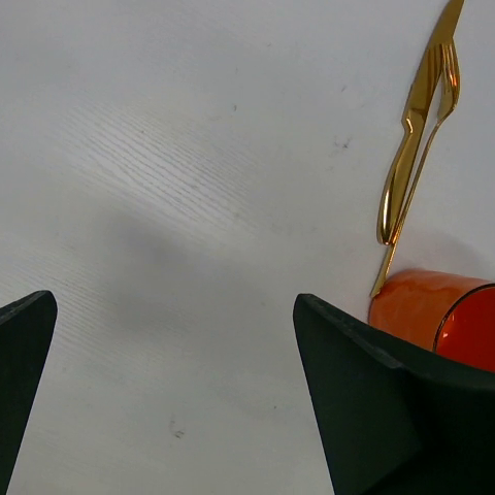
In the approach direction, what's the distance between the fingertips and the orange mug at <467, 320>? Reply in plain English. Measured along the approach axis, the fingertips are short of the orange mug at <467, 320> by 0.092 metres.
Is the orange mug at <467, 320> left or right of the gripper, and by how much? Reply in plain English. The arm's lateral step to align the jaws with the orange mug at <467, 320> is 0.242 metres to the right.
